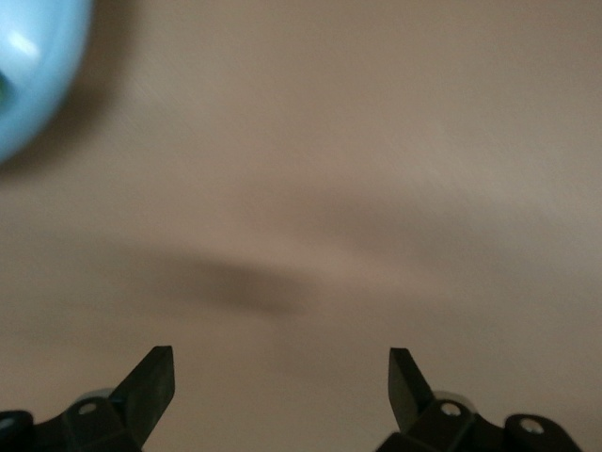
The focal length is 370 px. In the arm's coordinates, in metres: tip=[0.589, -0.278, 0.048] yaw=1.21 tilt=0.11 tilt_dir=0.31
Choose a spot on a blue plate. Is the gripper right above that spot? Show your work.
Blue plate: pixel (42, 32)
Where the gripper would land: (280, 320)
Gap right in the picture ≈ -0.106 m
Gap up in the picture ≈ 0.153 m
Picture right, in the arm's axes = (cos(yaw), sin(yaw)) = (cos(1.21), sin(1.21)) = (0.353, 0.936)
Picture up, in the arm's axes = (-sin(yaw), cos(yaw)) = (-0.936, 0.353)
Move = gap right * picture right + gap up * picture up = -0.106 * (0.353, 0.936) + 0.153 * (-0.936, 0.353) = (-0.181, -0.045) m
Goal = tip + move = (0.589, -0.278) + (-0.181, -0.045) = (0.408, -0.323) m
Length of the move = sqrt((-0.181)^2 + (-0.045)^2) = 0.187 m
Lined up (within 0.02 m)? 0.187 >= 0.02, so no
